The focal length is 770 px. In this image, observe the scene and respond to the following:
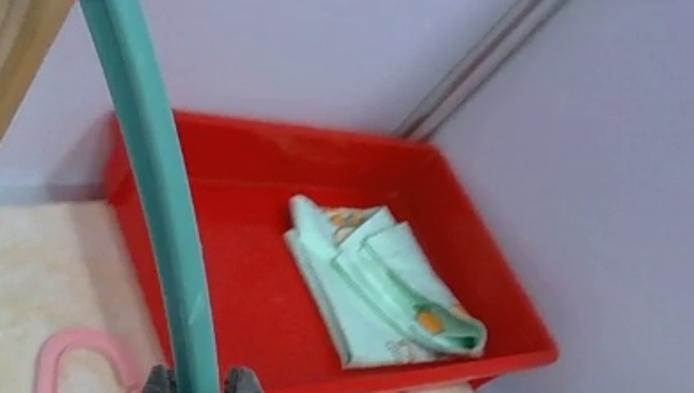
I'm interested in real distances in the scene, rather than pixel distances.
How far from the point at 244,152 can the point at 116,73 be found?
0.661 m

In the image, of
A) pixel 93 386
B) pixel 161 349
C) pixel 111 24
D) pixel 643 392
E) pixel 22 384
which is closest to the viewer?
pixel 111 24

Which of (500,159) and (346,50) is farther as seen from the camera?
(500,159)

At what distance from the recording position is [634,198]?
0.811 metres

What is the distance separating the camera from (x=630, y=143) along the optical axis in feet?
2.673

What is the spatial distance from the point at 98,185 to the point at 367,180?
1.087ft

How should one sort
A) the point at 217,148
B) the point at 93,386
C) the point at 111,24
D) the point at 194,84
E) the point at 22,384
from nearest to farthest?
the point at 111,24, the point at 22,384, the point at 93,386, the point at 194,84, the point at 217,148

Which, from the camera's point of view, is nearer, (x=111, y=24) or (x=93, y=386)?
(x=111, y=24)

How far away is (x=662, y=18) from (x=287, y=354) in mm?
468

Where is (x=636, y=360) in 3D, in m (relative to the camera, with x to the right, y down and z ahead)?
(0.283, 0.166, 0.812)

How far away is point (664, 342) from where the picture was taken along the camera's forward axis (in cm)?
79.4

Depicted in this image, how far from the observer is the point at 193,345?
0.378ft

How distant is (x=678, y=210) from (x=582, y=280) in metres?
0.115

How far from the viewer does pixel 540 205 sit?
0.875m

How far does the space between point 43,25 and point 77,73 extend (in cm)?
38.5

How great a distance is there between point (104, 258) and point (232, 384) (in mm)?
548

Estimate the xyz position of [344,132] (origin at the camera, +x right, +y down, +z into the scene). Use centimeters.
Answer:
(-0.7, -6.6, 84.2)

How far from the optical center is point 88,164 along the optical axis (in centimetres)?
67.5

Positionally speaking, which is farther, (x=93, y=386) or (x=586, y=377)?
(x=586, y=377)

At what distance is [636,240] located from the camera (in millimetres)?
812

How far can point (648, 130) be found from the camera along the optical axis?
2.634ft

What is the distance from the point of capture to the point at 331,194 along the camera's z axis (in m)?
0.884

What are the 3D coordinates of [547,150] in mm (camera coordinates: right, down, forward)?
(204, -45, 870)
